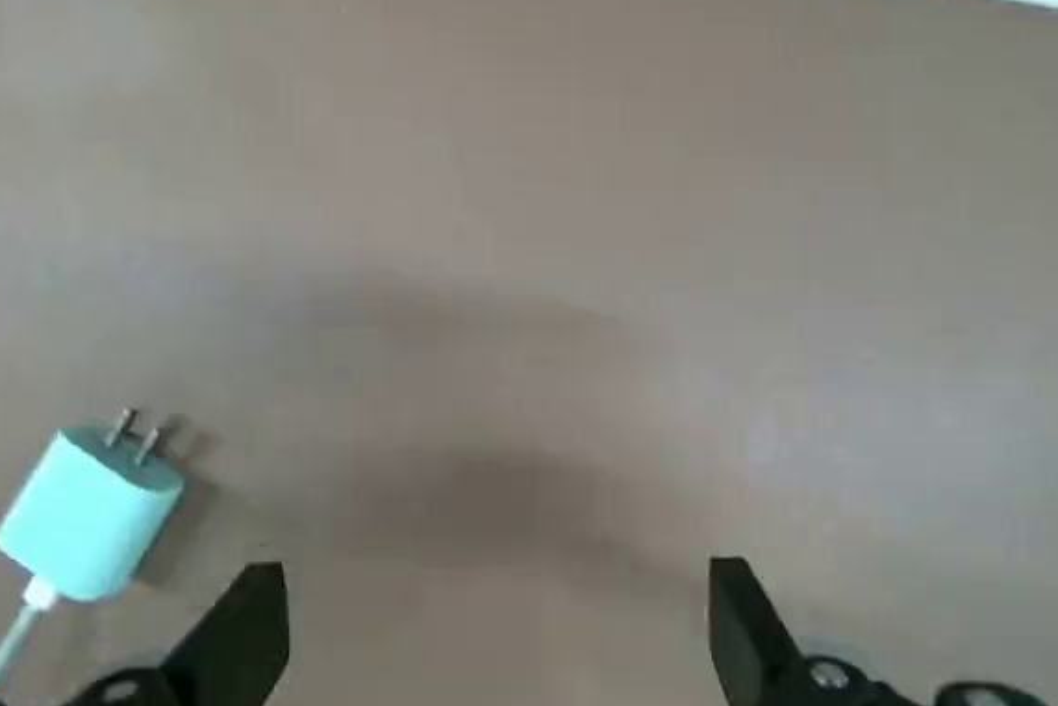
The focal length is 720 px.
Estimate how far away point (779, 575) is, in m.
0.240
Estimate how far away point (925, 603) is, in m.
0.235
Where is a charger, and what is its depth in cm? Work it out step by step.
Position in the image: (88, 510)
Edges: (1, 522), (115, 592)
Size in pixels = sqrt((115 - 1)^2 + (592 - 522)^2) = 134 px
True size ≈ 4.3 cm
Distance = focal length * true size / size in pixels = 720 * 4.3 / 134 = 23.1 cm
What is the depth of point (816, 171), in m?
0.250
